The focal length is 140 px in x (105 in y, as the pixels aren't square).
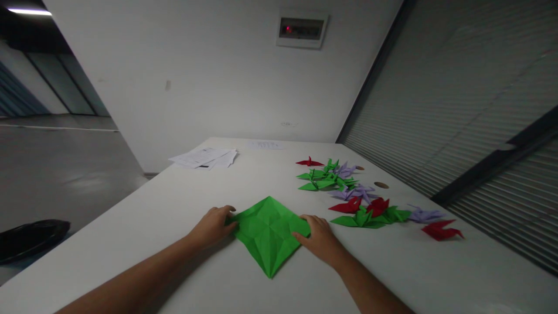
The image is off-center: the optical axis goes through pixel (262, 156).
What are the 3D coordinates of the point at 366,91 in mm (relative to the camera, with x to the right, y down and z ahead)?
(766, -639, 1020)

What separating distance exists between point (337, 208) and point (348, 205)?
39 mm

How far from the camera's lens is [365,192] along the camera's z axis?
1.753 ft

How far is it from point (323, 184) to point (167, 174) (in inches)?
26.98

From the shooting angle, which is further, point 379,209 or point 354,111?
point 354,111

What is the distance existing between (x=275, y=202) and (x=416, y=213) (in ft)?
1.550

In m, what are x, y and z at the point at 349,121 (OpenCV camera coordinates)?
(0.717, -0.393, 1.138)

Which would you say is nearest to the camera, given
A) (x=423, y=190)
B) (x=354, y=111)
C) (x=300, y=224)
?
(x=300, y=224)

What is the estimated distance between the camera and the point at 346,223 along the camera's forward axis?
1.415 feet

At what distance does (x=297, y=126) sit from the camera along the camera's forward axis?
1194 millimetres

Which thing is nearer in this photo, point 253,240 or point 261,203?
point 253,240

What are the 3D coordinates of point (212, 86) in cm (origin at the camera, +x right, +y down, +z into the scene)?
(-38.8, -71.8, 106.1)

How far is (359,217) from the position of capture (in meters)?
0.429

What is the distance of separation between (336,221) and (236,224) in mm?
313

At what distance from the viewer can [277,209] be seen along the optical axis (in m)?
0.463

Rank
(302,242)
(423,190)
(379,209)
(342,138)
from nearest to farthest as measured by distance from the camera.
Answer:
(302,242), (379,209), (423,190), (342,138)

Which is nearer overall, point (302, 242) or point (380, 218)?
point (302, 242)

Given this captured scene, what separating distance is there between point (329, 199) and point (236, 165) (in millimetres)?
466

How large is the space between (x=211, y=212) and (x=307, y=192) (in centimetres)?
37.8

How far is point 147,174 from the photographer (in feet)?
4.960

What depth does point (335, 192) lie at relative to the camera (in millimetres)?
542

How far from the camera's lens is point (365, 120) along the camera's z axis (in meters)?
1.061

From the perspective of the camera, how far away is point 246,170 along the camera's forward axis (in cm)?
69.7
